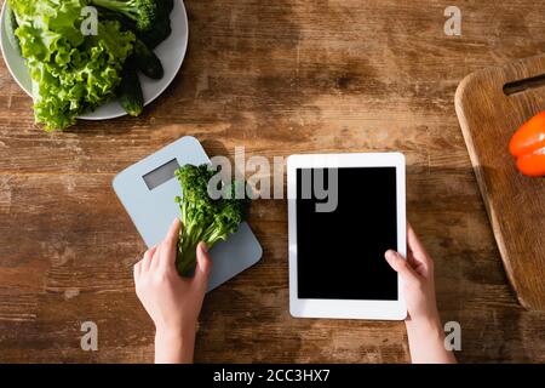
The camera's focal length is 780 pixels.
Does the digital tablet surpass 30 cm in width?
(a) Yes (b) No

b

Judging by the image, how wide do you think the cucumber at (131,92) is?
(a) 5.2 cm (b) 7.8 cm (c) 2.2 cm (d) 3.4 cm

d

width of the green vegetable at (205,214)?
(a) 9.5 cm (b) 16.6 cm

a

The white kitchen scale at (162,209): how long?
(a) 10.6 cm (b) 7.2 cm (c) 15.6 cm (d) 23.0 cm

d

